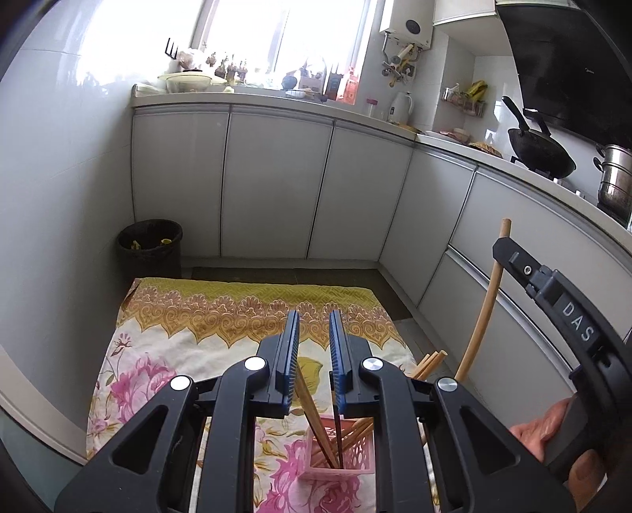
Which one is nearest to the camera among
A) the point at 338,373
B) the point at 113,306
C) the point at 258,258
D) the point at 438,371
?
the point at 338,373

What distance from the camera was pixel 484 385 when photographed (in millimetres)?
598

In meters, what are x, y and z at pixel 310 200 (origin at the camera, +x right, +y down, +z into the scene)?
(-0.023, -0.244, 1.011)

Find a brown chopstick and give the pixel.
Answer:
(311, 410)

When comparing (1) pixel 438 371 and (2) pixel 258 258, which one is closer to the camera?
(1) pixel 438 371

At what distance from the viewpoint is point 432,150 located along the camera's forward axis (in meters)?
0.881

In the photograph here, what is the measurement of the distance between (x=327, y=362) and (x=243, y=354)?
0.511 feet

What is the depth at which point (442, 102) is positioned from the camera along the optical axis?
109.1 cm

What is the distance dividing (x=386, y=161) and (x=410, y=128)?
0.485 meters

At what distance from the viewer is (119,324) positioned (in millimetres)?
354

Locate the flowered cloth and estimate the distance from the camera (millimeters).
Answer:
(166,355), 343 millimeters

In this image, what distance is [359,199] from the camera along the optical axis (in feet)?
3.508

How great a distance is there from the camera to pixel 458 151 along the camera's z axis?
72.5 centimetres

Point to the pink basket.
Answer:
(338,454)

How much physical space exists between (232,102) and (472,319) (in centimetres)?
113.8

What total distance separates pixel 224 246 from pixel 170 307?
0.607m

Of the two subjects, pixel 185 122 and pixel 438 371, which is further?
pixel 438 371

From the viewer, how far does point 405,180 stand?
106.5 centimetres

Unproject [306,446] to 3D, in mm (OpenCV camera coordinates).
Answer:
(-14, 265, 267)

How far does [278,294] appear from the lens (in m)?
0.550
